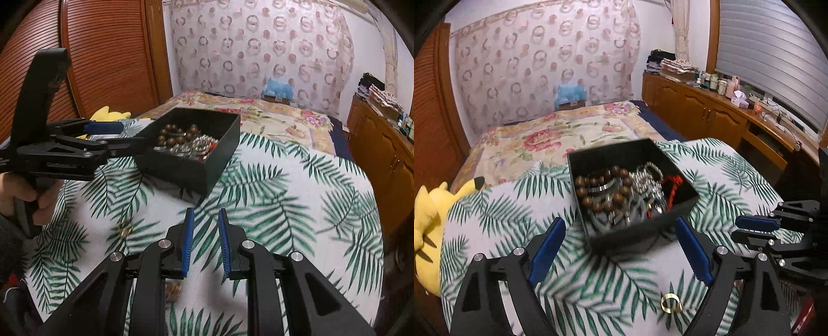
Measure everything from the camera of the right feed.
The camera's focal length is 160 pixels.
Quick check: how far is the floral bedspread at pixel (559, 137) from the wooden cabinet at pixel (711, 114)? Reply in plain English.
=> The distance of the floral bedspread at pixel (559, 137) from the wooden cabinet at pixel (711, 114) is about 122.9cm.
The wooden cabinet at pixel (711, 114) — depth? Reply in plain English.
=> The wooden cabinet at pixel (711, 114) has a depth from the camera of 114.2cm.
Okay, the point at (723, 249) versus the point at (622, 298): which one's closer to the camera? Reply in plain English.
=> Comparing the point at (723, 249) with the point at (622, 298), the nearer to the camera is the point at (723, 249).
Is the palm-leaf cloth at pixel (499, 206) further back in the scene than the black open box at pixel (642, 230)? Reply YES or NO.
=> YES
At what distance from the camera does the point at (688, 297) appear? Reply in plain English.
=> Measured from the camera, the point at (688, 297) is 12.8cm away.
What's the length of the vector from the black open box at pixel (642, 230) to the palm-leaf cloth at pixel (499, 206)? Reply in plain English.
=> A string stretched from the black open box at pixel (642, 230) to the palm-leaf cloth at pixel (499, 206) would measure 22.4cm.
